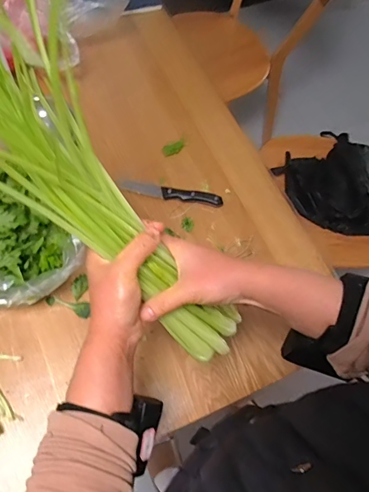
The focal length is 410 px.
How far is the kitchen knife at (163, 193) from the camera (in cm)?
74.7
